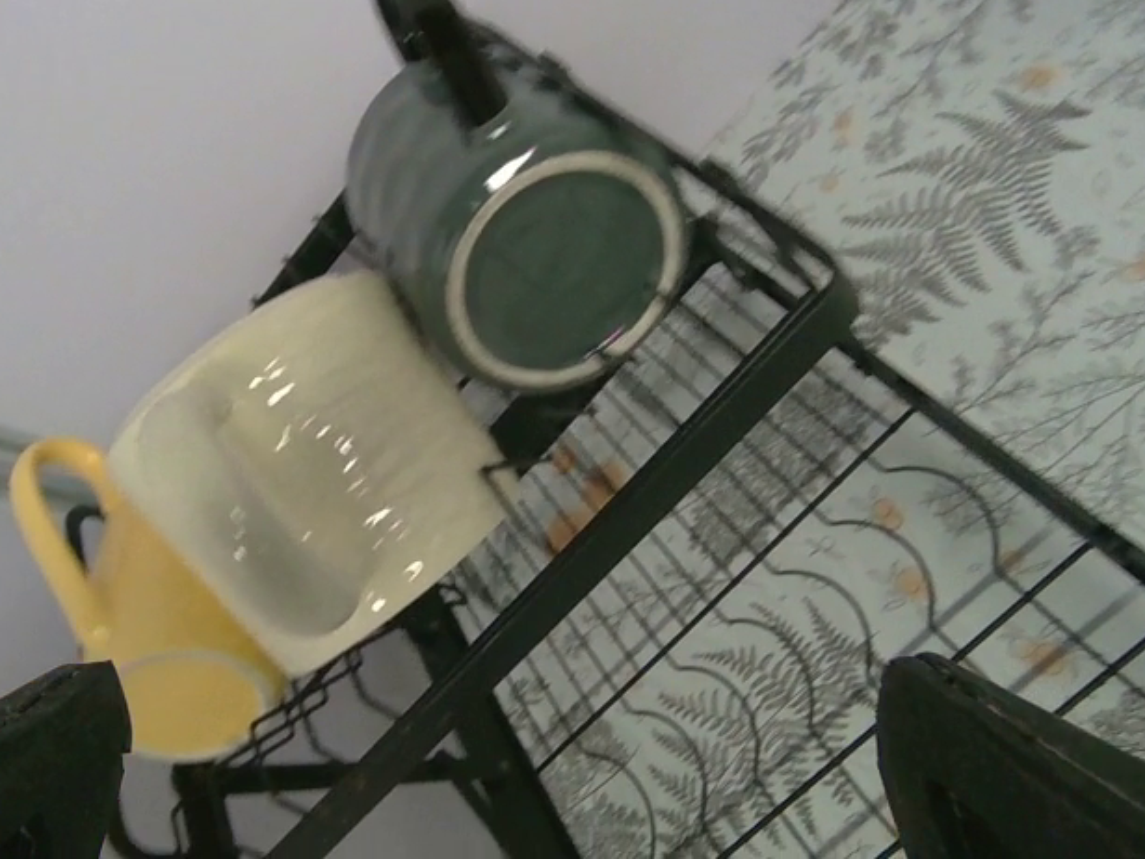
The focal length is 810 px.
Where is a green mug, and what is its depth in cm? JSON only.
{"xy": [513, 199], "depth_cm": 20.9}
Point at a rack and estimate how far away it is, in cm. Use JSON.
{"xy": [710, 449], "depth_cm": 19.7}
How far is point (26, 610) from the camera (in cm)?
41.5
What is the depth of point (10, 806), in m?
0.074
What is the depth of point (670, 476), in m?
0.199
